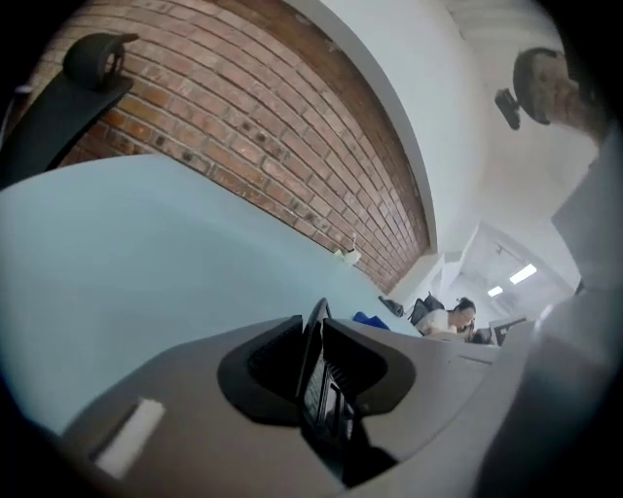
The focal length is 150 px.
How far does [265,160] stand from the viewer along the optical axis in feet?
1.479

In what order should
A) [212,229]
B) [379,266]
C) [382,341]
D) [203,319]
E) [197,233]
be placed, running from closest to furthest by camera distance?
[382,341] < [203,319] < [197,233] < [212,229] < [379,266]

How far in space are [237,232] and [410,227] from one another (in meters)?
1.262

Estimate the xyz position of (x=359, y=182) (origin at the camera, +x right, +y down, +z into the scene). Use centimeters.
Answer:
(23.5, -31.4, 66.0)

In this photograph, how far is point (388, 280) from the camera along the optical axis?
1426mm

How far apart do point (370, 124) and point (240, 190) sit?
0.619m

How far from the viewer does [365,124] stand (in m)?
0.511

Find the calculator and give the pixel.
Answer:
(314, 380)

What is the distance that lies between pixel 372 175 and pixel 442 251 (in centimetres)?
146.6

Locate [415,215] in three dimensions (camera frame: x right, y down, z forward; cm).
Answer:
(83.2, -25.4, 102.4)

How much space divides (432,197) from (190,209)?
1157mm

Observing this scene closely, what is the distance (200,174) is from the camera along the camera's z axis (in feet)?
1.253

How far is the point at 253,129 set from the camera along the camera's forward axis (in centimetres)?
38.3

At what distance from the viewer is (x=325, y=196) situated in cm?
62.6

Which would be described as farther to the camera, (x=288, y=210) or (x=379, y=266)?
(x=379, y=266)

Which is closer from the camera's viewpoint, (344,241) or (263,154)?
(263,154)

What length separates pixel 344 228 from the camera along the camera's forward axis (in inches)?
30.16

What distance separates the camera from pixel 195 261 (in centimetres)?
15.6
